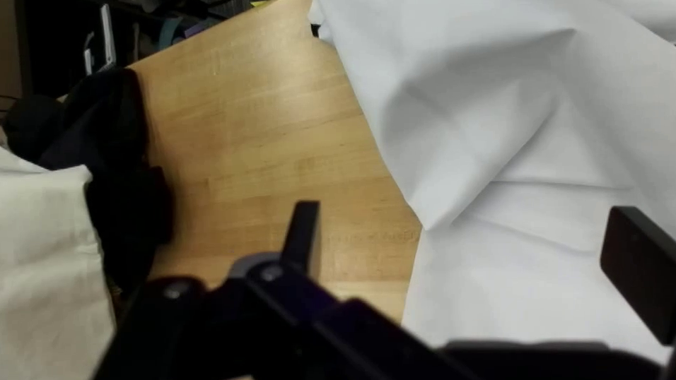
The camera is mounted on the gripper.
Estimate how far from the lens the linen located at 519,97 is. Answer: 0.30m
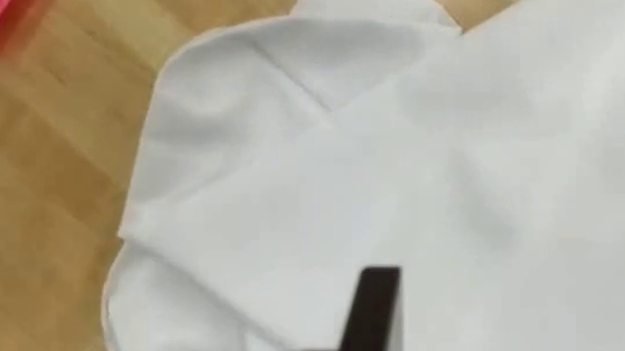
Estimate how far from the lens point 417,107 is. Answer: 0.38m
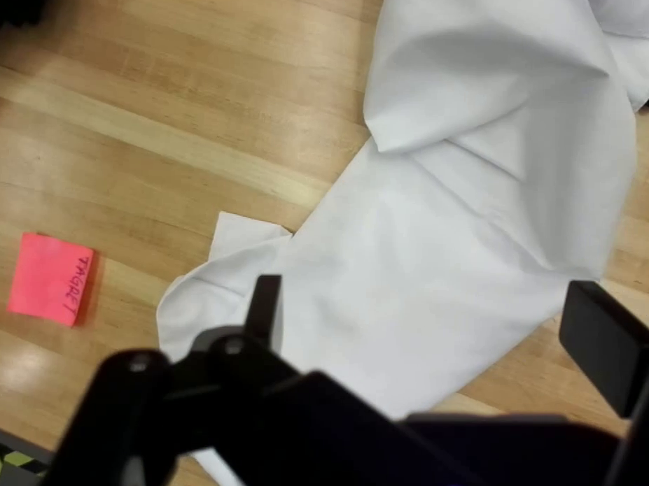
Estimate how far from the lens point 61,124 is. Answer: 0.47m
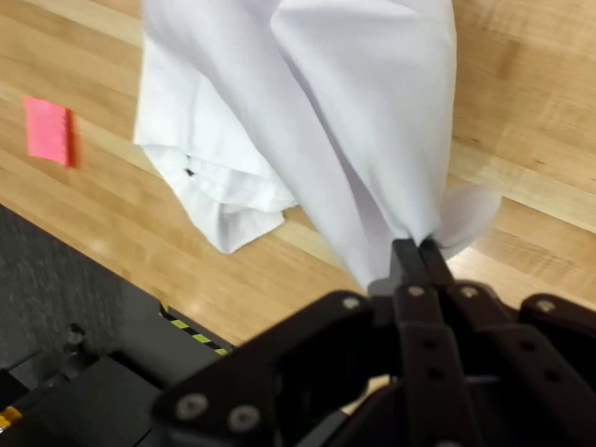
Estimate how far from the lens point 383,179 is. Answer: 0.17m
